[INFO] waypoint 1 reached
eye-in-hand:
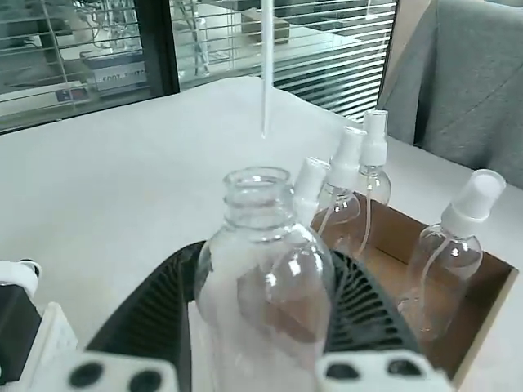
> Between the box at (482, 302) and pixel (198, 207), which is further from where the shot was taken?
pixel (198, 207)
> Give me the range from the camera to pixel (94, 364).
74 mm
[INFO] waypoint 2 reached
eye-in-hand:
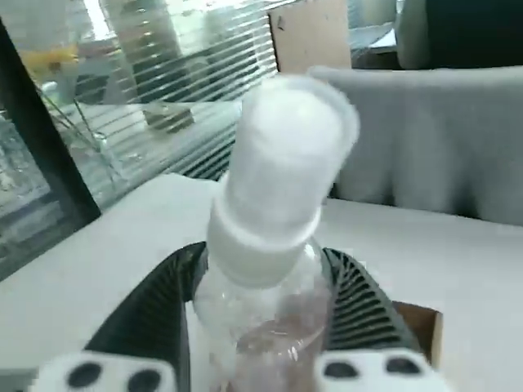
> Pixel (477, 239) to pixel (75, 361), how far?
472 mm
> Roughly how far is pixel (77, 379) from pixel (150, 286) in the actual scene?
34 mm
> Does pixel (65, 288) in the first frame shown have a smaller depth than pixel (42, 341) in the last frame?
yes
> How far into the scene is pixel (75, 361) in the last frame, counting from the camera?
74 mm
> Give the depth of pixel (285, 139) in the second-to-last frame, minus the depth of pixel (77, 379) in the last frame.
560 mm
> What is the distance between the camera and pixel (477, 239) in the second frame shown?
446 mm
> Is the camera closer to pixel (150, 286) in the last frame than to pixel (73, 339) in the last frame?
yes
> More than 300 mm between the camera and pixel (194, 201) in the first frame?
yes
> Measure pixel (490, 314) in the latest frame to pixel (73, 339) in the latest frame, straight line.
450 mm
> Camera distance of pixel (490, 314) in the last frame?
363 mm
